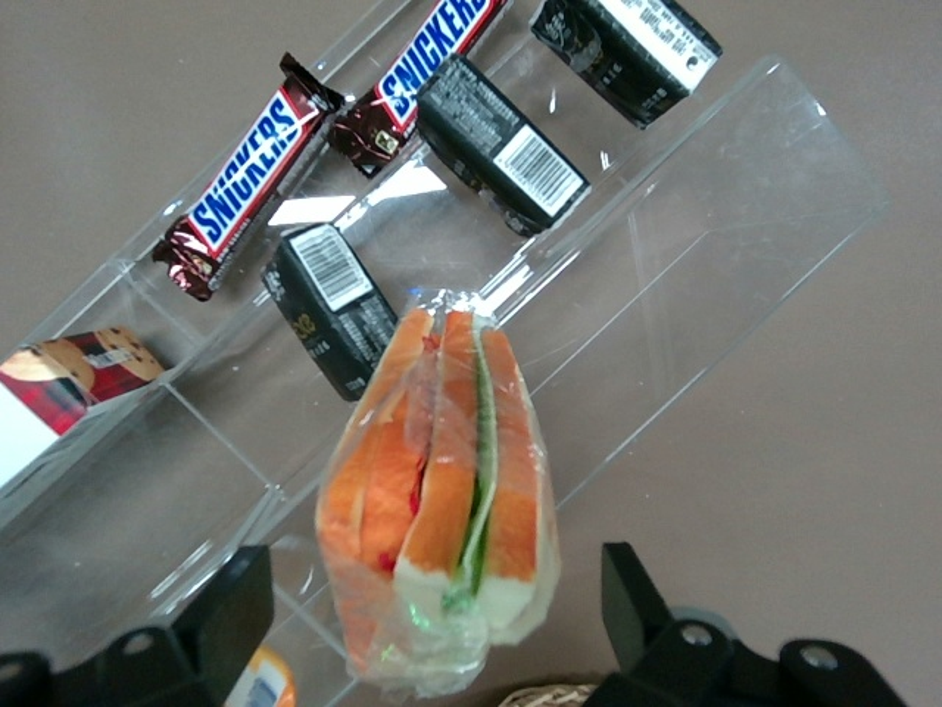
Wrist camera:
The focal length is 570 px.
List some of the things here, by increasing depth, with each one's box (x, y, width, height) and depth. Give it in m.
1. wrapped sandwich: [316, 293, 243, 404]; 0.122 m
2. Snickers chocolate bar: [418, 56, 171, 180]; 0.220 m
3. black packaged snack: [531, 0, 192, 128]; 0.223 m
4. black packaged snack: [263, 224, 134, 177]; 0.224 m
5. Snickers chocolate bar: [152, 53, 191, 247]; 0.304 m
6. Snickers chocolate bar: [331, 0, 177, 177]; 0.313 m
7. clear plastic tray: [0, 0, 885, 706]; 0.370 m

